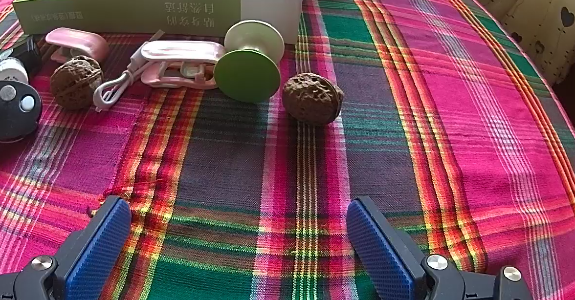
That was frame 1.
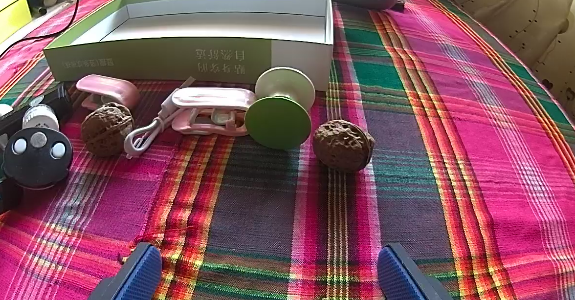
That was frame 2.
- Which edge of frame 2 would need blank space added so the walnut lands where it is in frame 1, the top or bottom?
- bottom
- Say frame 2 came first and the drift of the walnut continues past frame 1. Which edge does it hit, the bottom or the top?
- the top
